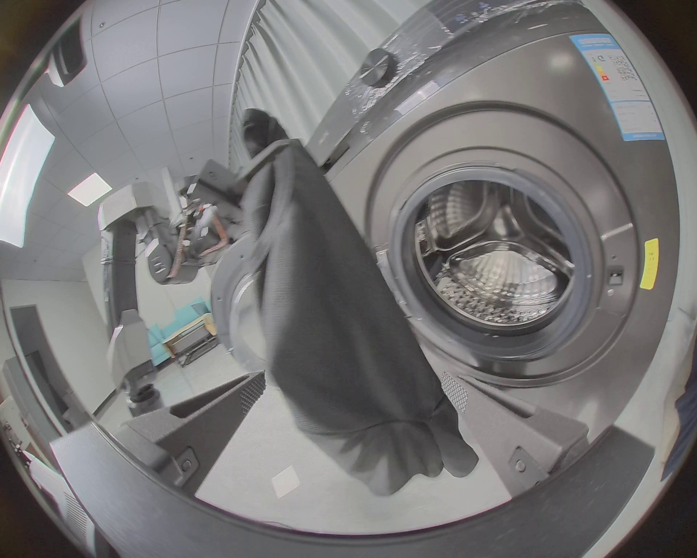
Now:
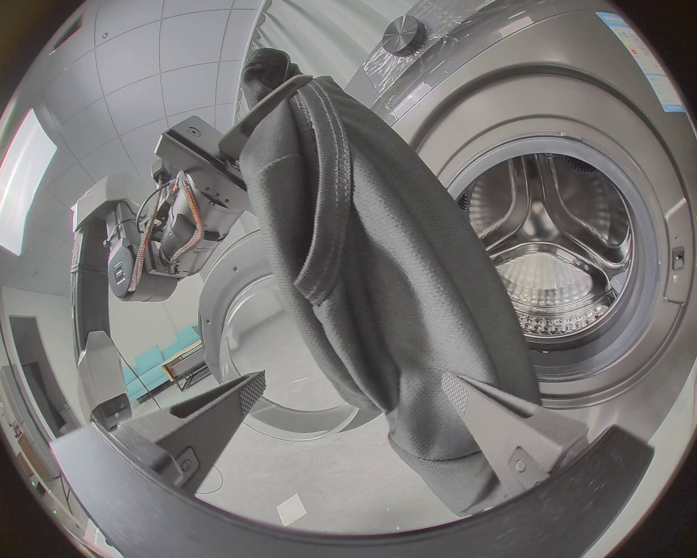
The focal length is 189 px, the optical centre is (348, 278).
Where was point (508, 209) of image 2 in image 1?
[479, 211]
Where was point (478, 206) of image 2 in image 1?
[453, 205]
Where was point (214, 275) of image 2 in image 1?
[224, 261]
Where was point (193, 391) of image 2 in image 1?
[193, 367]
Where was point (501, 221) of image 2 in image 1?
[471, 221]
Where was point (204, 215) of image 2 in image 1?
[226, 230]
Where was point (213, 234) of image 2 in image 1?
[230, 239]
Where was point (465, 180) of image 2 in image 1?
[419, 196]
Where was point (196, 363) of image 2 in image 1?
[195, 341]
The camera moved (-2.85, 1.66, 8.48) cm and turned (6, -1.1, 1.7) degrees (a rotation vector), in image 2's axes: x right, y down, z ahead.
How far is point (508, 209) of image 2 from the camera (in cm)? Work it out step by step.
In image 1: (479, 211)
Lens distortion: too large to triangulate
Depth by eye ~ 35.1 cm
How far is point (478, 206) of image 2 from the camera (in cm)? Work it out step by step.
In image 1: (453, 205)
Lens distortion: too large to triangulate
Depth by eye ~ 41.7 cm
